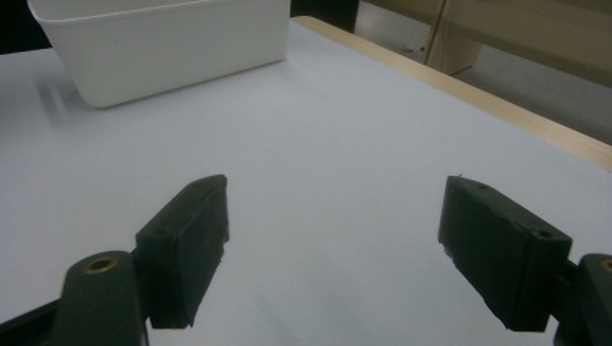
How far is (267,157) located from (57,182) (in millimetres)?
178

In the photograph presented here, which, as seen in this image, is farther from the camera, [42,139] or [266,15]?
[266,15]

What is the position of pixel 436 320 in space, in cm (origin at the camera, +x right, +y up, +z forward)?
(8.0, -9.1, 19.2)

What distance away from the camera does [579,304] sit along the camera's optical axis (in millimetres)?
62

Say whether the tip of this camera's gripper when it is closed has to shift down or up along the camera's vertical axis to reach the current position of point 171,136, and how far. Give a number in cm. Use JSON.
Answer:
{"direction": "up", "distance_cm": 4.3}

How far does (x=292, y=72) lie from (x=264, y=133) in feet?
0.467

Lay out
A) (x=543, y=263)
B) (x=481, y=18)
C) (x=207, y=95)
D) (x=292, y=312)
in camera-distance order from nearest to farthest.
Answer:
(x=543, y=263) < (x=292, y=312) < (x=207, y=95) < (x=481, y=18)

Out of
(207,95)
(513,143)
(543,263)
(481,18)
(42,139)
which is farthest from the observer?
(481,18)

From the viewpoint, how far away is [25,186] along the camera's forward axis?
256 mm

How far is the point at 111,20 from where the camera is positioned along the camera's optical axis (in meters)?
0.297

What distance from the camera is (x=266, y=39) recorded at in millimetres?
404

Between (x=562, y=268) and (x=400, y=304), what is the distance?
14.5cm

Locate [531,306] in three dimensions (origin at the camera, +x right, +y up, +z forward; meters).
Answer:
(0.052, -0.031, 0.071)

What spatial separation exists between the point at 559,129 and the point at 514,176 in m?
0.169

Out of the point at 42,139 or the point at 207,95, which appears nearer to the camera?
the point at 42,139

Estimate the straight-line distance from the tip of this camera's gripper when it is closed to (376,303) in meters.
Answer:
0.121

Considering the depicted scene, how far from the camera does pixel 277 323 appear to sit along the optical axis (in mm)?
187

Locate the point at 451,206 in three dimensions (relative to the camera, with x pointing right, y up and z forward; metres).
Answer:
(0.044, -0.010, 0.095)

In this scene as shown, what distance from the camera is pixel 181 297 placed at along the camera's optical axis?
2.61 inches

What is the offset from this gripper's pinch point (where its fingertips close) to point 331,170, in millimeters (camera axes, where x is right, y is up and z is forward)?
(15, 8, 174)

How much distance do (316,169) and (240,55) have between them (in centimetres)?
20.3

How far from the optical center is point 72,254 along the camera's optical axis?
8.41 inches

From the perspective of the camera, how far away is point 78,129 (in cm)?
31.5

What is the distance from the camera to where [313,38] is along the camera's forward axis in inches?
20.45

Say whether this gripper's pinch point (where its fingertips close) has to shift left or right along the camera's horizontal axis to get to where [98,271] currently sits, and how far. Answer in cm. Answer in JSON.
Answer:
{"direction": "left", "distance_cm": 4.8}

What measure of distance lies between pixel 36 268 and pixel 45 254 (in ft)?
0.035
